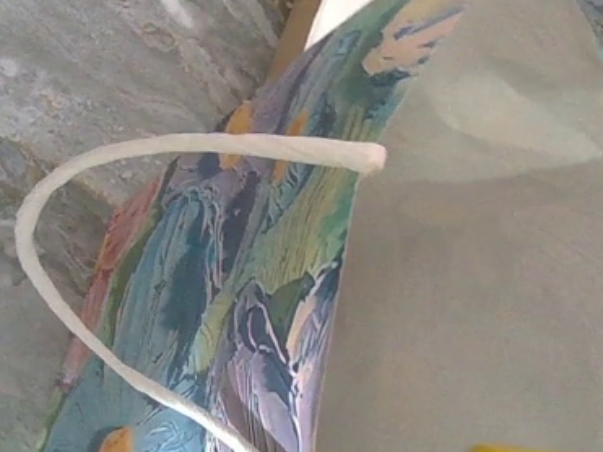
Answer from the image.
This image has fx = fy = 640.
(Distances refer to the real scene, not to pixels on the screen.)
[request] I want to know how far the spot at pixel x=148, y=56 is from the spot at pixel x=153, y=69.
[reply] 0.008 meters.
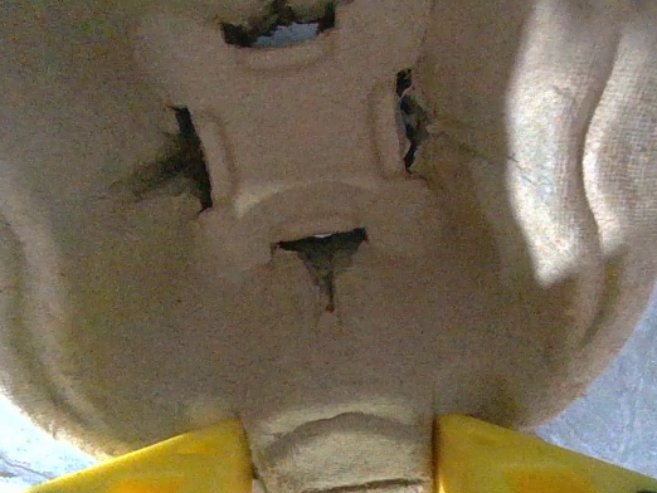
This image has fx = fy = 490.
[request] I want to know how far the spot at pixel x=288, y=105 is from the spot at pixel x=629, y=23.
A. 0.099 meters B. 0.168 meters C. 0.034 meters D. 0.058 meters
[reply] D
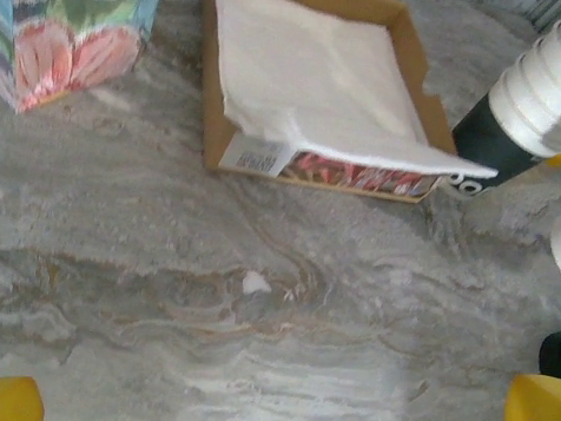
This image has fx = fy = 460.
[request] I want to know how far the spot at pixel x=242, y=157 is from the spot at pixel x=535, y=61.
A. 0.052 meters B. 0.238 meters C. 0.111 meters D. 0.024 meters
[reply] B
